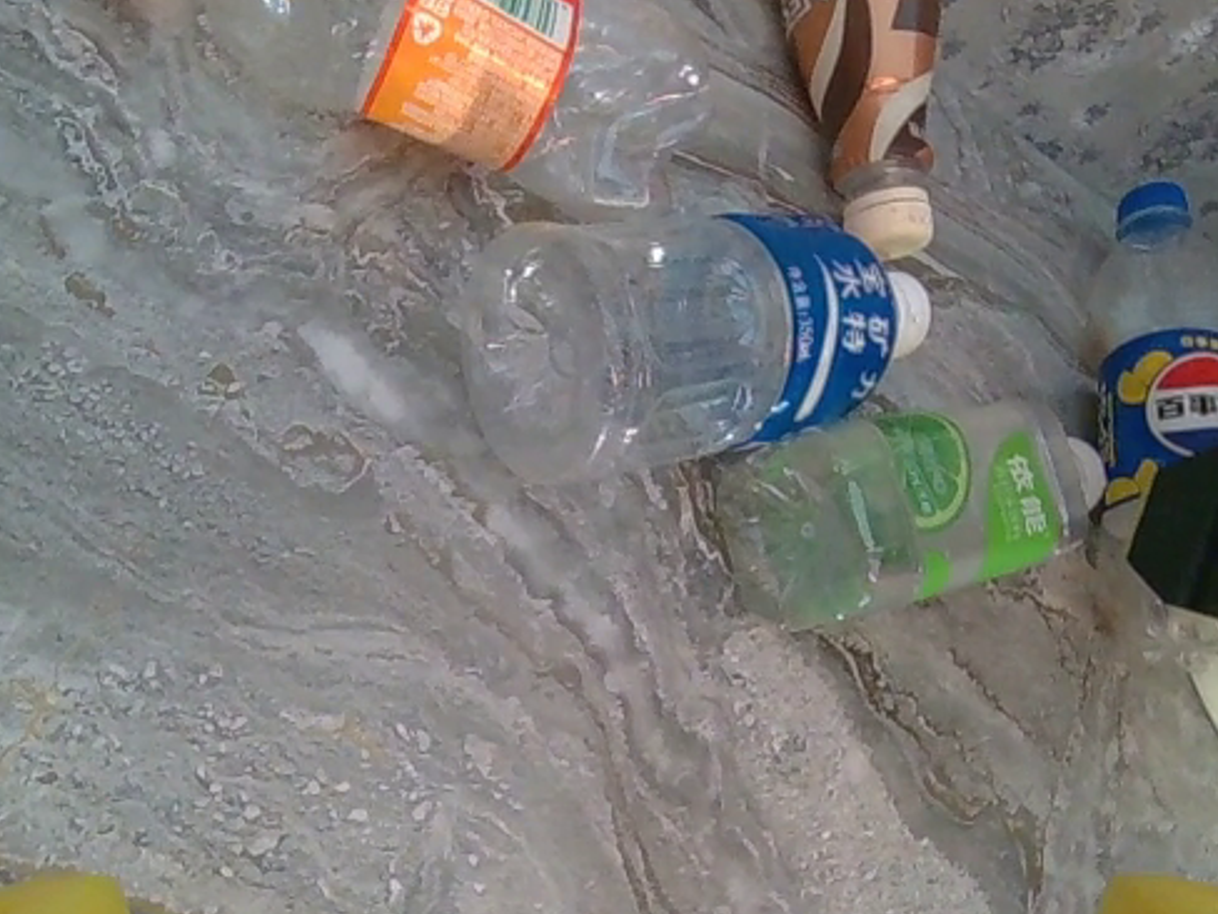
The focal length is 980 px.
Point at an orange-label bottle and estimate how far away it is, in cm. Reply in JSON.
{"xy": [475, 63], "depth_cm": 23.5}
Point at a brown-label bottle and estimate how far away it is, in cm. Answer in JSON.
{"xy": [859, 18], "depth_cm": 35.5}
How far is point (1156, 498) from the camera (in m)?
0.352
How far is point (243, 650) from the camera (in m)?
0.223
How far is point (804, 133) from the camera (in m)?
0.387
